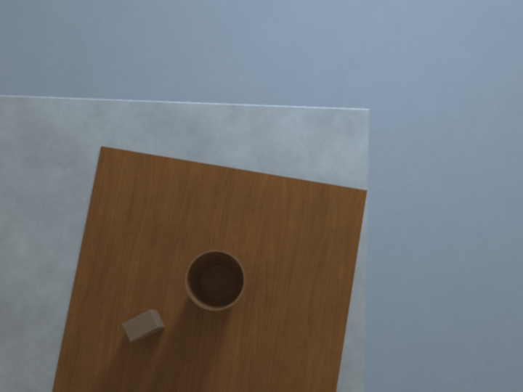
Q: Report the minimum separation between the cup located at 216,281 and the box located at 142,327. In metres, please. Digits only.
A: 0.043
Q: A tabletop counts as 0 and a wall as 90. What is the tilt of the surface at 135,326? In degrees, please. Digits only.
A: 0
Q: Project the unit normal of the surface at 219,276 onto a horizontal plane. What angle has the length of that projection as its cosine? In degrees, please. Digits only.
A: 90
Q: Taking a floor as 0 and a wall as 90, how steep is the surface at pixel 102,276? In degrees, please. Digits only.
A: 0
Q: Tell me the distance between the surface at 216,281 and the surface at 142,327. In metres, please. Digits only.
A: 0.107
